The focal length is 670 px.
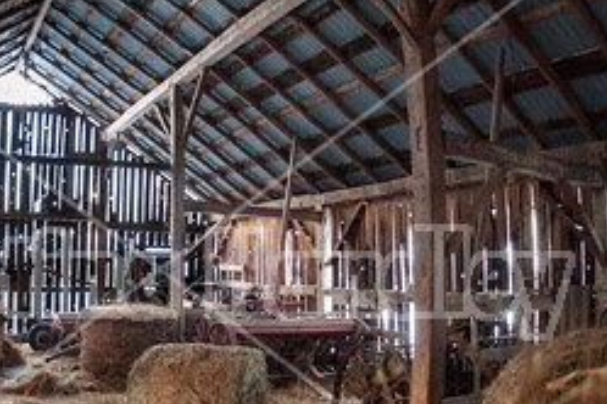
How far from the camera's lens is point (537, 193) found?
10.2m

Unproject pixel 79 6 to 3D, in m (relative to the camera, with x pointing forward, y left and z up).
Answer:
(12.34, 4.24, 3.68)

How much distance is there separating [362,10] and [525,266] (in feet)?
13.7

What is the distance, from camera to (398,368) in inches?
222

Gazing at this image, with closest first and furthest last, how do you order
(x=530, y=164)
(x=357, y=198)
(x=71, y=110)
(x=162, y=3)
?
(x=530, y=164), (x=162, y=3), (x=357, y=198), (x=71, y=110)

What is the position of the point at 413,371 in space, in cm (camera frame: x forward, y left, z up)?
(510, -77, -127)

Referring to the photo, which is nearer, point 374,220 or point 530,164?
point 530,164

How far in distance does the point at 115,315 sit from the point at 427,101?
18.1 ft

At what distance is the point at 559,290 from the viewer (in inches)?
327

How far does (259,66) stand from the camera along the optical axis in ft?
36.7

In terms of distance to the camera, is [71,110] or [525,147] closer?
[525,147]

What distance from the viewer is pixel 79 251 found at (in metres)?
15.9

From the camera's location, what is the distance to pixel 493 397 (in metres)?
4.52

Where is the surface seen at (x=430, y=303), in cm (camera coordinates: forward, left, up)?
(510, -88, -76)

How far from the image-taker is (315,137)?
12.2 meters

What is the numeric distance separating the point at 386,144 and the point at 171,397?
6561 mm

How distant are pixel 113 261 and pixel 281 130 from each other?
643 centimetres

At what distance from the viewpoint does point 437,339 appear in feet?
16.6

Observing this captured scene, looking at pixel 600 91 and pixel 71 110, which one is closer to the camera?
pixel 600 91

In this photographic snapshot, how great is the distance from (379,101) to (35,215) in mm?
9387

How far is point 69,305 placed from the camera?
51.6 feet

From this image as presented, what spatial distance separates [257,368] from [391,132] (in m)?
5.73

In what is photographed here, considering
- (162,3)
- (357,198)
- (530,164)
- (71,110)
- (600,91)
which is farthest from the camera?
(71,110)
